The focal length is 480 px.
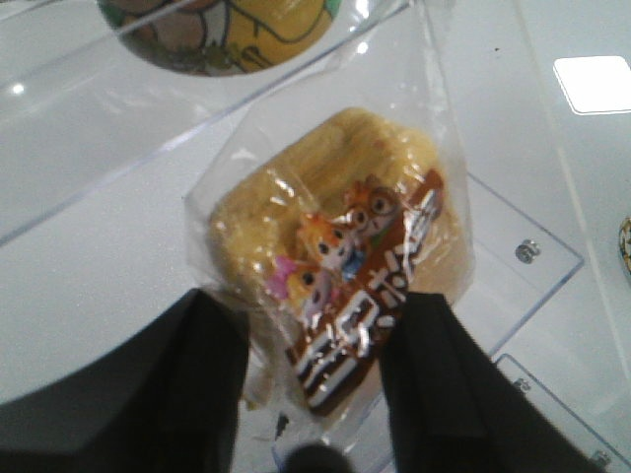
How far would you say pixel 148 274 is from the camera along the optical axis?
1.019ft

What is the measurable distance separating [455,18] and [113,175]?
0.33 metres

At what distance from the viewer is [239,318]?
0.362ft

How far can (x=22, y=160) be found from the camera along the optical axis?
368 millimetres

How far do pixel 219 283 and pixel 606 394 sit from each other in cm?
25.0

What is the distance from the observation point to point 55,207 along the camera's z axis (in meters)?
0.34

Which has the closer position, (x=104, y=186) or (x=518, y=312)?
(x=518, y=312)

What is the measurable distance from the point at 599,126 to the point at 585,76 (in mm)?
57

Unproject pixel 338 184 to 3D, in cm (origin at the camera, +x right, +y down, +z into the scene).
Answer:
(0.5, -0.7, 11.3)

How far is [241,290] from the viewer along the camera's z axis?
10.3cm

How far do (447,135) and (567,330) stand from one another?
0.532 ft

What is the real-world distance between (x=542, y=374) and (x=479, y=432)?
22.9 centimetres

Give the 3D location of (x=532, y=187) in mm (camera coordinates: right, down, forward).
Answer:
(152, -19, 341)

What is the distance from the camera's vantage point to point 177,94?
1.326ft

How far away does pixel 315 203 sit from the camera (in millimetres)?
111

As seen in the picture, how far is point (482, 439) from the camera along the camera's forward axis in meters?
0.07

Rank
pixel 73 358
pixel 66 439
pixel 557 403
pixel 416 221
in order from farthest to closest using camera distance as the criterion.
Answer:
pixel 73 358 > pixel 557 403 > pixel 416 221 > pixel 66 439

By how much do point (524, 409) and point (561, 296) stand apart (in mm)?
249

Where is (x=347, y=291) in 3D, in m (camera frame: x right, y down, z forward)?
(0.007, 0.017, 0.104)

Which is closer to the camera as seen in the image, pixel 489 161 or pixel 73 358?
pixel 73 358

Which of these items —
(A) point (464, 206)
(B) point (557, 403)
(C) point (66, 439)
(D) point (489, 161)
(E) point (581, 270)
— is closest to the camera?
(C) point (66, 439)

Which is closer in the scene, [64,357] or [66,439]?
[66,439]

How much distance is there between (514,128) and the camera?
1.225ft
